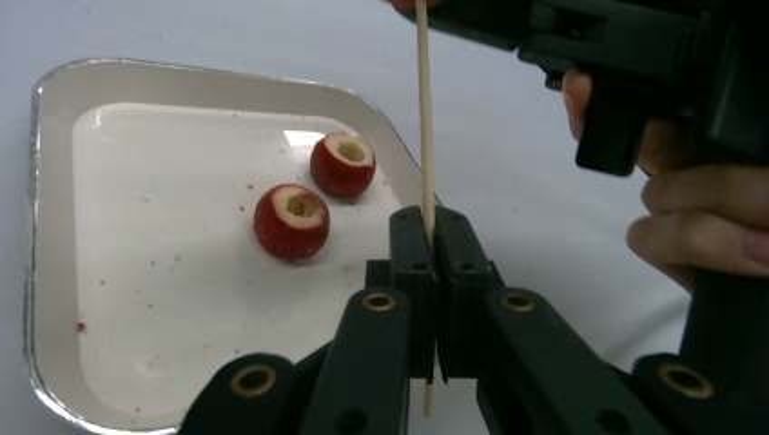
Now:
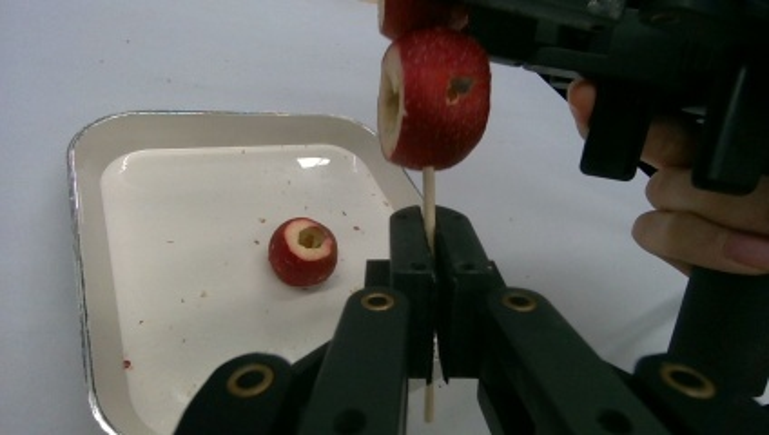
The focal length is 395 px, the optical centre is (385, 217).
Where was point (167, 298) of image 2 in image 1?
[136, 259]
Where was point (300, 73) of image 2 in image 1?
[301, 45]
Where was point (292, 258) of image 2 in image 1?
[280, 225]
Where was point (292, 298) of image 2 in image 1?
[277, 270]
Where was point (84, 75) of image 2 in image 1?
[65, 21]
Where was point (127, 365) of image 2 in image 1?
[81, 328]
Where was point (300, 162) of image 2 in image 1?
[295, 132]
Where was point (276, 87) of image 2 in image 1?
[275, 57]
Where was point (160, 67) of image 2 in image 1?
[151, 23]
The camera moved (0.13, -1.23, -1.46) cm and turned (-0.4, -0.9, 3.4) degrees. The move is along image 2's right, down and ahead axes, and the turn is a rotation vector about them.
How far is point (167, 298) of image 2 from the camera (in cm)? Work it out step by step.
In image 1: (136, 259)
Lens distortion: small
Corrected for the turn = (136, 259) rotated by (0.4, 0.9, -3.4) degrees = (148, 270)
Parallax in y = 270 − 298 = -28 px
Pixels from centre = 270 − 217 = 53 px
Depth = (focal length × move down − pixels from centre × move ahead) / parallax = (395 × (-1.23) − 53 × (-1.46)) / (-28) = (-485.85 − (-77.38)) / (-28) = -408.47 / (-28) = 14.6 cm
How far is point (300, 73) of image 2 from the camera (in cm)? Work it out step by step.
In image 1: (301, 45)
Lens distortion: small
Corrected for the turn = (301, 45) rotated by (0.4, 0.9, -3.4) degrees = (297, 47)
Parallax in y = 47 − 73 = -26 px
Pixels from centre = 47 − 217 = -170 px
Depth = (focal length × move down − pixels from centre × move ahead) / parallax = (395 × (-1.23) − (-170) × (-1.46)) / (-26) = (-485.85 − 248.2) / (-26) = -734.05 / (-26) = 28.2 cm
